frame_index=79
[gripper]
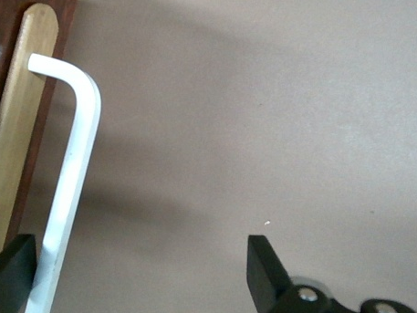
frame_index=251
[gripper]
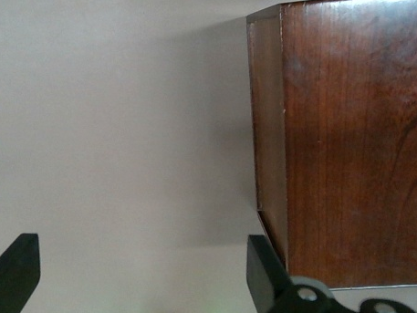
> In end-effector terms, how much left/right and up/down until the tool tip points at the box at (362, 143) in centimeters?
right: 22.7, up: 1.7
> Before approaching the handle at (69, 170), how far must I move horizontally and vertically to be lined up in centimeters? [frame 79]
left: 2.8, up: 4.4
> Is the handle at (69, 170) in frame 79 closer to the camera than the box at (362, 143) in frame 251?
yep
